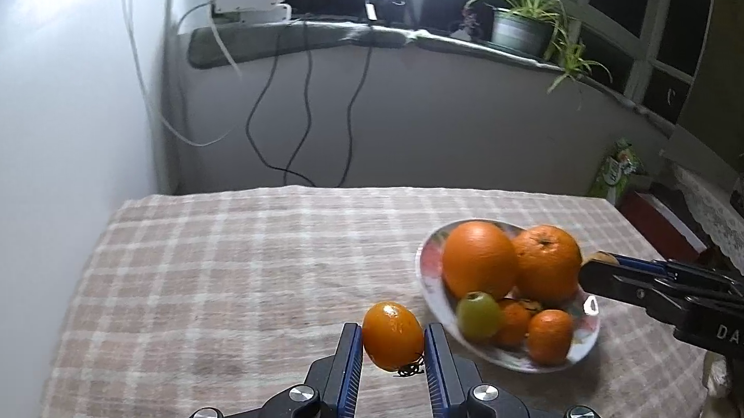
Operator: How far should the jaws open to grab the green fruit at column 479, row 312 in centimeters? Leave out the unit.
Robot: 3.2
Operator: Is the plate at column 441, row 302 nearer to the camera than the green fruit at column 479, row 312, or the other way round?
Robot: green fruit
